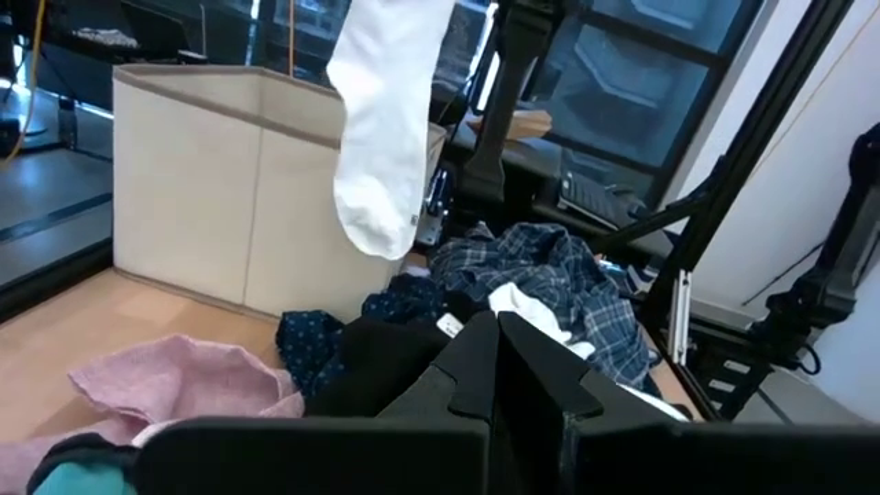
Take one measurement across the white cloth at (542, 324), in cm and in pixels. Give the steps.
True size ≈ 14.0 cm
Edges: (494, 291), (588, 355)
Size in pixels = √((588 - 494)² + (355 - 291)²) = 114 px
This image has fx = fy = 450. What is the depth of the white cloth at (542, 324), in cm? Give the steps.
Distance = focal length × true size / size in pixels = 450 × 14.0 / 114 = 55.3 cm
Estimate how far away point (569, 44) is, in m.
3.141
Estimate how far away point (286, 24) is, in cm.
304.1
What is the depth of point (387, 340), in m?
0.364
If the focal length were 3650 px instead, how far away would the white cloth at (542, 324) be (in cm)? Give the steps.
Distance = focal length × true size / size in pixels = 3650 × 14.0 / 114 = 448.2 cm
